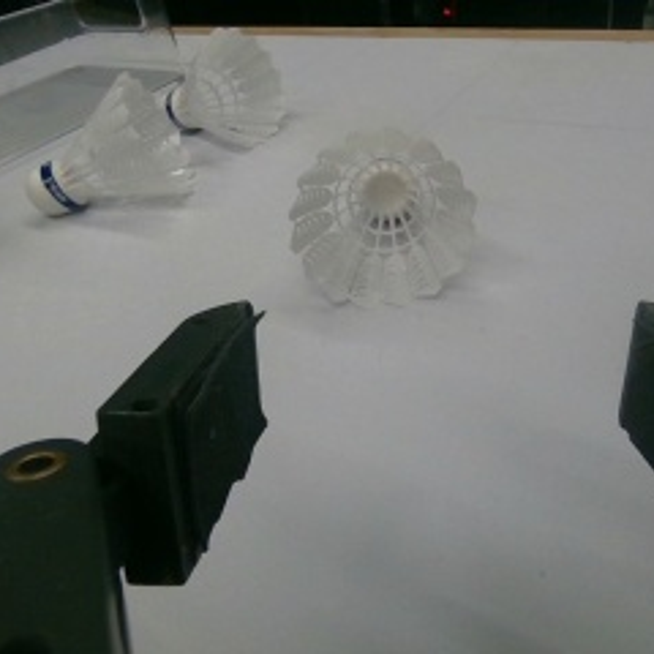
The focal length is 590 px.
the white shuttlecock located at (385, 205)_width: 63mm.
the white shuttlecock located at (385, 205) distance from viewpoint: 214mm.
